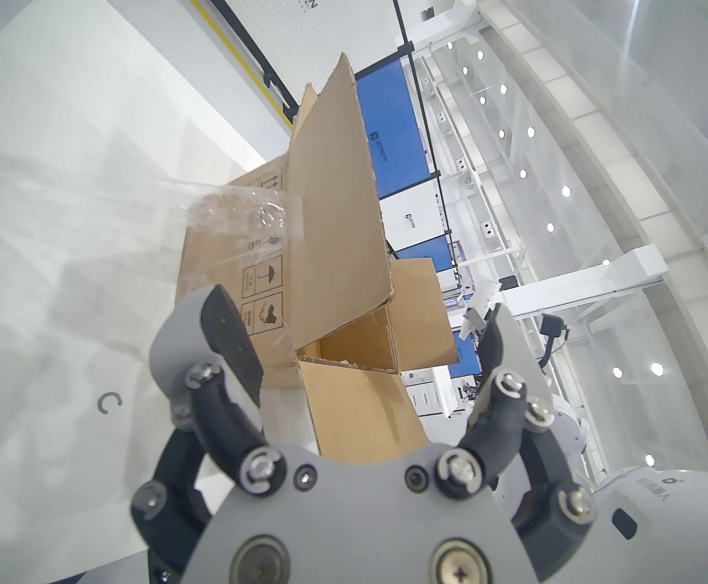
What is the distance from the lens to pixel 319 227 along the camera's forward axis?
218 mm

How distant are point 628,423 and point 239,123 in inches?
288.18

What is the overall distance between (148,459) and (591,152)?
6332mm

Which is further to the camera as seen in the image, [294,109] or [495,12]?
[495,12]

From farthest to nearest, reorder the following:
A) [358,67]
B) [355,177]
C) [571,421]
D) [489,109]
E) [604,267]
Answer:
[489,109] → [604,267] → [358,67] → [571,421] → [355,177]

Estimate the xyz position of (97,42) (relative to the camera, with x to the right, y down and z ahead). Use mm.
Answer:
(-314, -295, 271)

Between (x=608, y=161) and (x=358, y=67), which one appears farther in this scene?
(x=608, y=161)

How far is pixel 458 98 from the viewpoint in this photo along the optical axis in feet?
22.250

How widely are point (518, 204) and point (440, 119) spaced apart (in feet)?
9.438

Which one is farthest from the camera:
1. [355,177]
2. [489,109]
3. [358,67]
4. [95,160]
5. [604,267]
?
[489,109]

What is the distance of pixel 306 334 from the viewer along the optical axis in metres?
0.204

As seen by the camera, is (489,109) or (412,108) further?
(489,109)

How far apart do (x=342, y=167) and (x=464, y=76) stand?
29.438 feet

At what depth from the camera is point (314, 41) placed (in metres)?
1.860

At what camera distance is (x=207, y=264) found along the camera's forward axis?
300 mm

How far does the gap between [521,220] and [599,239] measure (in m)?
1.815

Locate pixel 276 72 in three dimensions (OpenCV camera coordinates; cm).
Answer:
(-67.1, -173.9, 200.9)

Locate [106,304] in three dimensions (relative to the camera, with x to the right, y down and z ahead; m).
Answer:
(-0.237, 0.012, 0.234)

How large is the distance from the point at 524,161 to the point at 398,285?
7124mm

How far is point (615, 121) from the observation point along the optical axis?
4.014 metres

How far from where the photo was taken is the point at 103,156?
0.860ft

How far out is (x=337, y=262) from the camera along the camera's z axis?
0.192m

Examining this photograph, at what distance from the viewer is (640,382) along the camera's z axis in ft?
14.253
